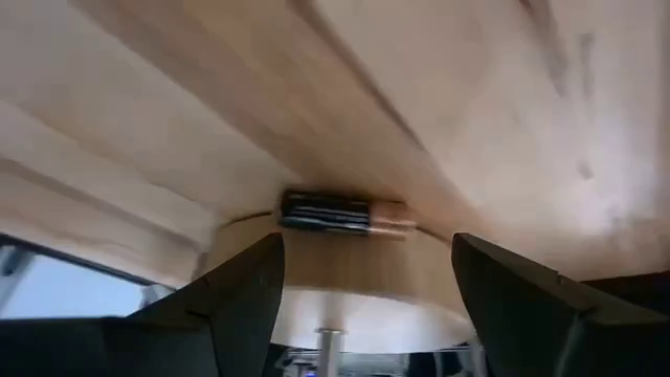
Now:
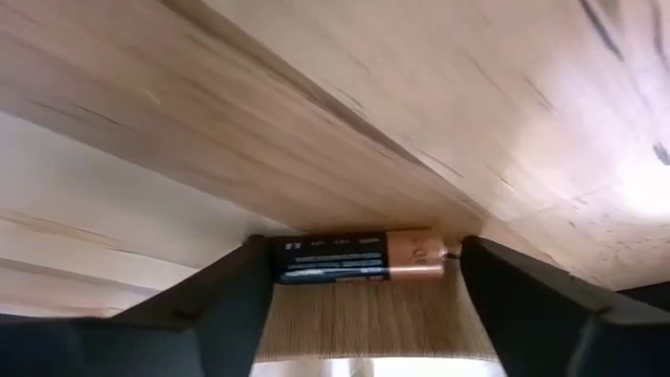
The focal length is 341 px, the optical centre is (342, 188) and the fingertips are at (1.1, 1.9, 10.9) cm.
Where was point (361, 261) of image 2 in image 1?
[349, 217]
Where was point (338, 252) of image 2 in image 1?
[333, 208]
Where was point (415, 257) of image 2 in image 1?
[390, 221]
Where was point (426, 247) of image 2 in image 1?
[400, 215]
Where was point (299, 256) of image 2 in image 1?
[302, 205]
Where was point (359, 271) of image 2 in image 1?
[345, 226]
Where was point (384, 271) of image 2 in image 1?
[365, 230]
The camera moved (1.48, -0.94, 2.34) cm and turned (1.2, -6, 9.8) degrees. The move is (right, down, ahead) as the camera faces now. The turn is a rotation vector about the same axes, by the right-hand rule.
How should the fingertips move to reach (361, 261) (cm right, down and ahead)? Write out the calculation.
In image 1: (349, 217)
Lens distortion: small
Without the rotation = (349, 217) rotated by (-1.2, 6, -9.8) degrees = (390, 220)
Disparity in y = 220 - 261 = -41 px
Pixels from centre = 220 - 188 = 32 px
Depth = (focal length × move down - pixels from centre × move ahead) / disparity = (341 × (-0.94) - 32 × 2.34) / (-41) = (-320.54 - 74.88) / (-41) = -395.42 / (-41) = 9.6 cm
Right of the camera = (x - centre x) × depth / focal length = (361 - 342) × 9.6 / 341 = 0.5 cm
Down from the camera = (y - centre y) × depth / focal length = (261 - 188) × 9.6 / 341 = 2.1 cm
From the fingertips = (right, down, depth) - fingertips = (0.5, 2.1, 9.6) - (1.1, 1.9, 10.9) = (-0.6, 0.2, -1.3) cm
Between the fingers? yes
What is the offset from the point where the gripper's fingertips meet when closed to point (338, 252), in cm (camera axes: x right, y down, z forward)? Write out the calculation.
In image 1: (333, 208)
Lens distortion: small
Without the rotation = (333, 208) rotated by (-1.2, 6, -9.8) degrees = (373, 213)
Disparity in y = 213 - 252 = -39 px
Pixels from centre = 213 - 188 = 25 px
Depth = (focal length × move down - pixels from centre × move ahead) / disparity = (341 × (-0.94) - 25 × 2.34) / (-39) = (-320.54 - 58.5) / (-39) = -379.04 / (-39) = 9.7 cm
Right of the camera = (x - centre x) × depth / focal length = (338 - 342) × 9.7 / 341 = -0.1 cm
Down from the camera = (y - centre y) × depth / focal length = (252 - 188) × 9.7 / 341 = 1.8 cm
From the fingertips = (right, down, depth) - fingertips = (-0.1, 1.8, 9.7) - (1.1, 1.9, 10.9) = (-1.2, -0.1, -1.2) cm
Between the fingers? yes
